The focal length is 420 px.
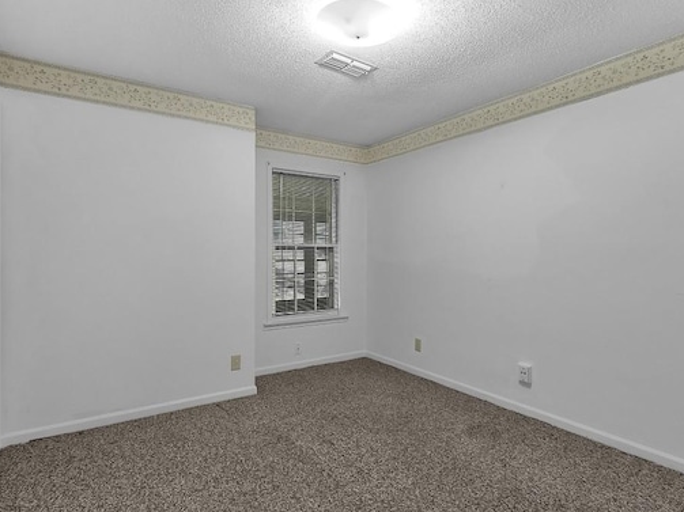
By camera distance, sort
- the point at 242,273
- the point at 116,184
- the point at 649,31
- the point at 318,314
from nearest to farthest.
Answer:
the point at 649,31 → the point at 116,184 → the point at 242,273 → the point at 318,314

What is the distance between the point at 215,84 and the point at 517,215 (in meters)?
2.41

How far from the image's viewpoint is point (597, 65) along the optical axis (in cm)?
260

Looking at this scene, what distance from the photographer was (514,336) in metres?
3.15

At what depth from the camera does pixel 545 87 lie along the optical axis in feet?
9.54

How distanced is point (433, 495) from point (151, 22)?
9.14 ft

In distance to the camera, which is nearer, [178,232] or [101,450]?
[101,450]

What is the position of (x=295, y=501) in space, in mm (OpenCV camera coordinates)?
(-222, 1185, 2011)

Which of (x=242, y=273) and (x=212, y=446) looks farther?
(x=242, y=273)

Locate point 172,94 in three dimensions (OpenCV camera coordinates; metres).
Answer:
(-1.25, -1.19, 3.10)

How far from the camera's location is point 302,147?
4.30m

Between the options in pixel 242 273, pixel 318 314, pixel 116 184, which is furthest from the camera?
pixel 318 314

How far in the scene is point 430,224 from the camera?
3.93 m

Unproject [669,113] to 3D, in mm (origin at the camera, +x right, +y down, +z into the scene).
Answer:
(1826, -796, 2310)

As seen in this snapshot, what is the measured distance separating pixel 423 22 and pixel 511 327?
2214 mm

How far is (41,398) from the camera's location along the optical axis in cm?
270

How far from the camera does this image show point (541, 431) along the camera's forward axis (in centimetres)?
278

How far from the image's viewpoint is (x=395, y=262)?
4.36 meters

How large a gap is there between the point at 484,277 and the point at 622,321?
105cm

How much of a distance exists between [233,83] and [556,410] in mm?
3216

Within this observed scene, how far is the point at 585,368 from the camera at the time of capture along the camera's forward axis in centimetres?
271

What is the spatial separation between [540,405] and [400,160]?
2.57 meters

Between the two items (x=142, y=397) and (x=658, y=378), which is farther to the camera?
(x=142, y=397)
